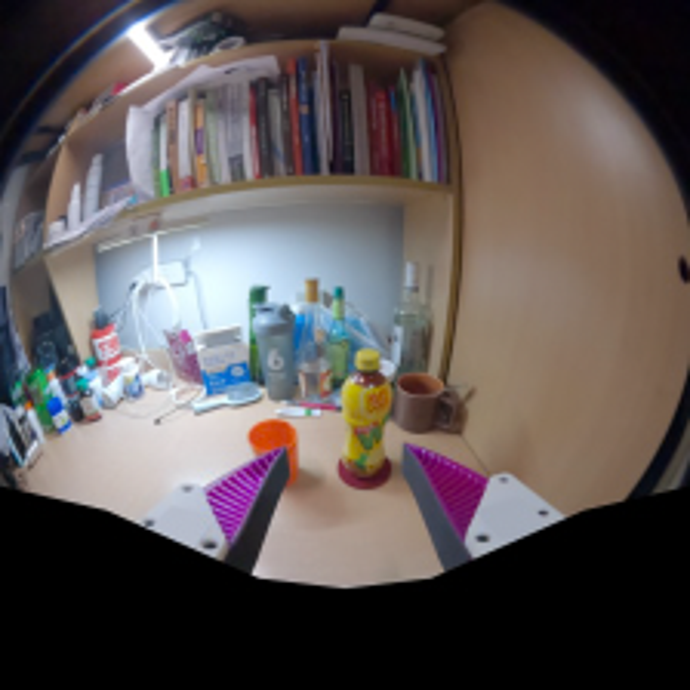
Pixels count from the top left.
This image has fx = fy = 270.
How far back from the lens is the desk at <140, 463> (centimetres)?
=> Its depth is about 36.4 cm.
